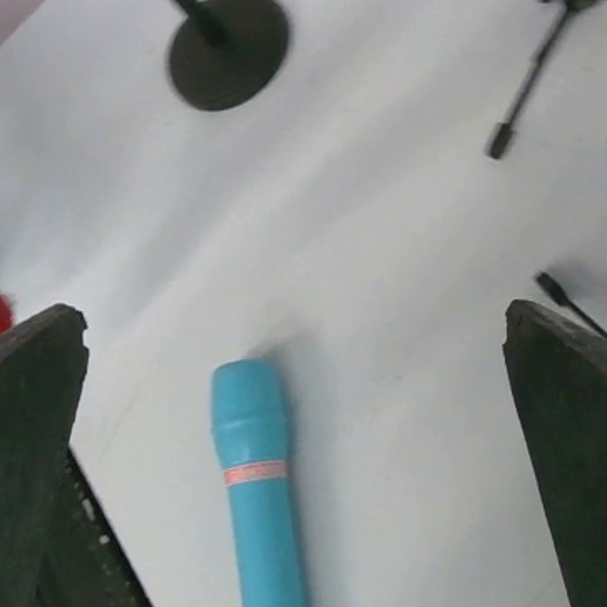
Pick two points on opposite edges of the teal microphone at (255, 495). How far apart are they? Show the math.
Physical span ~ 3.4 cm
Opposite edges: (229, 498), (289, 492)
Span in the image = sqrt((289 - 229)**2 + (498 - 492)**2) = 60 px
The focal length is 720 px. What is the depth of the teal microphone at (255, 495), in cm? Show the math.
Distance = focal length * physical span / span in the image = 720 * 3.4 / 60 = 40.8 cm
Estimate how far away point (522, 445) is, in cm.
38.7
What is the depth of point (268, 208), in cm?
51.6
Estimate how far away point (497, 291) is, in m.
0.424
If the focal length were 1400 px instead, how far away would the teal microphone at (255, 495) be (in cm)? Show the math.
Distance = focal length * physical span / span in the image = 1400 * 3.4 / 60 = 79.3 cm
